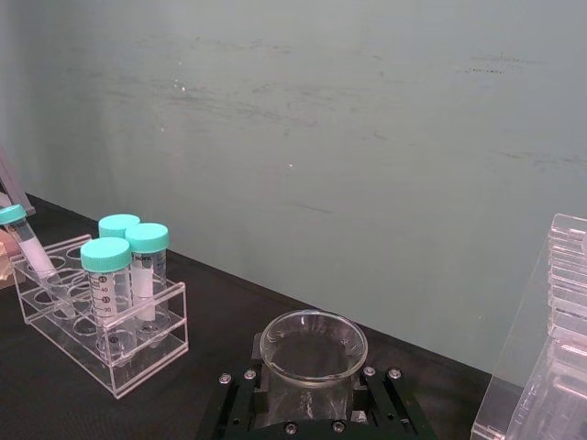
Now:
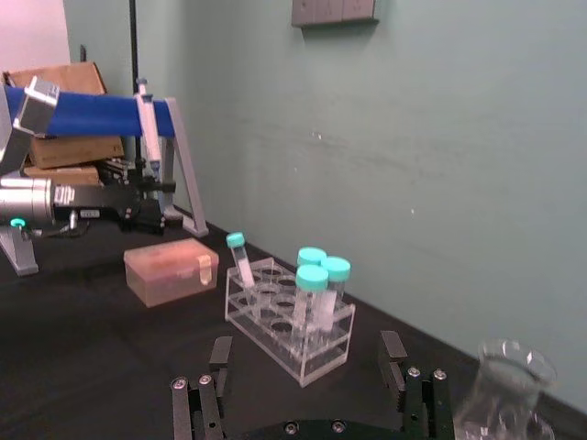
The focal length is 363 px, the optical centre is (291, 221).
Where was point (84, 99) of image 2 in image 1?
out of view
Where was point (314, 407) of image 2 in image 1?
[127, 426]
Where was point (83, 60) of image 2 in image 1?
out of view
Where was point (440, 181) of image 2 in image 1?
[313, 130]
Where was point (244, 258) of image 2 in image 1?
[31, 238]
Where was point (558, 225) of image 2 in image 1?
[426, 167]
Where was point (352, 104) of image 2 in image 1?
[213, 47]
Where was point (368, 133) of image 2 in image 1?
[234, 81]
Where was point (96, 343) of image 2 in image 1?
out of view
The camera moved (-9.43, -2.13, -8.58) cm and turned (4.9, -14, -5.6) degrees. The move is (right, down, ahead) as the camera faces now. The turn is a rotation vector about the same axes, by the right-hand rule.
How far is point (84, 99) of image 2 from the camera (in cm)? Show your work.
In image 1: out of view, so can't triangulate
Estimated depth ≈ 58.7 cm
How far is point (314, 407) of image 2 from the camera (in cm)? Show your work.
In image 1: (127, 426)
Lens distortion: small
Corrected for the turn = (127, 426) rotated by (-4.9, 14, 5.6) degrees = (200, 437)
Disparity in x = 200 − 314 = -114 px
Pixels from centre = 200 − 291 = -91 px
Depth = (focal length × move right − pixels from centre × move ahead) / disparity = (363 × (-9.43) − (-91) × (-8.58)) / (-114) = (-3423.09 − 780.78) / (-114) = -4203.87 / (-114) = 36.9 cm
